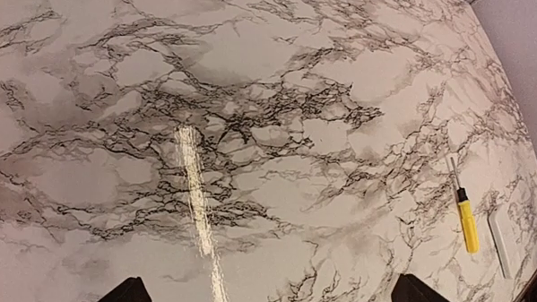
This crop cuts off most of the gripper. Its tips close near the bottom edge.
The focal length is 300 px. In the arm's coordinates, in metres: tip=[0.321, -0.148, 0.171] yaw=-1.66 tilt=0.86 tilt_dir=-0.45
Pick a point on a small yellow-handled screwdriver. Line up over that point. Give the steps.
Small yellow-handled screwdriver: at (468, 220)
Spot straight below the gripper: (198, 270)
Offset right in the image ≈ 0.365 m
Offset up in the image ≈ 0.036 m
Image right, in the arm's axes = (cos(yaw), sin(yaw)) = (cos(-1.66), sin(-1.66)) = (-0.089, -0.996)
Image up, in the arm's axes = (-sin(yaw), cos(yaw)) = (0.996, -0.089)
Move = offset right × image right + offset up × image up = 0.365 × (-0.089, -0.996) + 0.036 × (0.996, -0.089) = (0.003, -0.367) m
New position = tip + move = (0.321, -0.148) + (0.003, -0.367) = (0.324, -0.515) m
Distance to move = √(0.003² + (-0.367)²) = 0.367 m
Lined up already (within 0.02 m)? 0.367 ≥ 0.02, so no
